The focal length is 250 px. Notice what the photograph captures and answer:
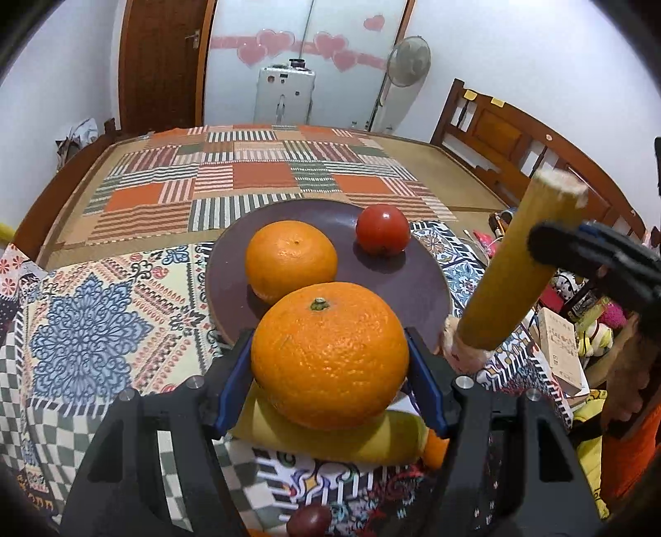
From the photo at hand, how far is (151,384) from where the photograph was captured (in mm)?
123

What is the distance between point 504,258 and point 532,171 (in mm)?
1340

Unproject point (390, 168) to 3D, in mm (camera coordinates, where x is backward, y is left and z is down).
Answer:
(-938, -233, -389)

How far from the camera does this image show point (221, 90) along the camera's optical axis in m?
1.420

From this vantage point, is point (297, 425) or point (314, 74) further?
point (314, 74)

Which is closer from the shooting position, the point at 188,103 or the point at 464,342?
the point at 464,342

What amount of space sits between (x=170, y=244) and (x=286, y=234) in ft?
1.357

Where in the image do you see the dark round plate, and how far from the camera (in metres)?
[426,285], 0.211 metres

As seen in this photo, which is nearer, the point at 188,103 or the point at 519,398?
the point at 519,398

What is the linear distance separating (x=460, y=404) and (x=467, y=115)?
1.682 metres

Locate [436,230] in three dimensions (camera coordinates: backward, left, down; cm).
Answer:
(-31.5, -13.9, -4.8)

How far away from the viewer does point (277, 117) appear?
4.708 feet

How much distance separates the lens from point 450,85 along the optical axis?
1.231 m

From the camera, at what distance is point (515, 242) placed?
0.313 ft

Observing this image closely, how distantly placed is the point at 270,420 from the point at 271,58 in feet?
6.816

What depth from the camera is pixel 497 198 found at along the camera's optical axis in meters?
1.101

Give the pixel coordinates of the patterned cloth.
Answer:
[83,330]

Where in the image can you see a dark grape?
(308, 521)

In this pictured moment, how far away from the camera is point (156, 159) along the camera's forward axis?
67.4 centimetres

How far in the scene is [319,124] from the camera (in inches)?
74.86

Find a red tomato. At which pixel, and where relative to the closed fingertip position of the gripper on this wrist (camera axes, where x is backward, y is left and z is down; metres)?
(382,229), offset (-0.078, -0.043, -0.066)
